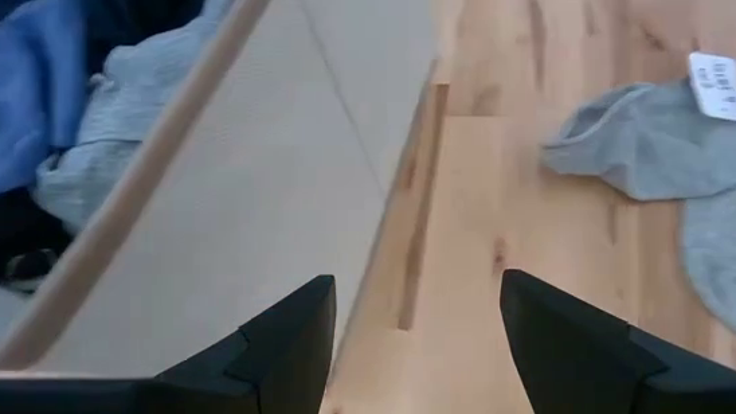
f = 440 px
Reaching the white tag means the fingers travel 8 in right, 2 in up and 8 in forward.
